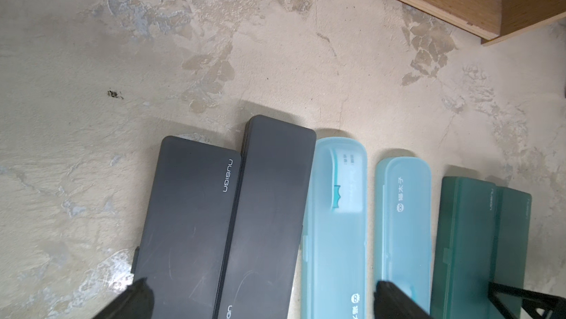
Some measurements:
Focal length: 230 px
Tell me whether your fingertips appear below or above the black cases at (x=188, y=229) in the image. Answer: below
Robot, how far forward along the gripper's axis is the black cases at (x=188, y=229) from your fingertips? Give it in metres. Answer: 0.086 m
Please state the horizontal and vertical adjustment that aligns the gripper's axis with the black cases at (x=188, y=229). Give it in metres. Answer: 0.064 m to the left, then 0.047 m down
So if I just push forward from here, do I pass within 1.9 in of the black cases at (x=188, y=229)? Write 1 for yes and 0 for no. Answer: 0
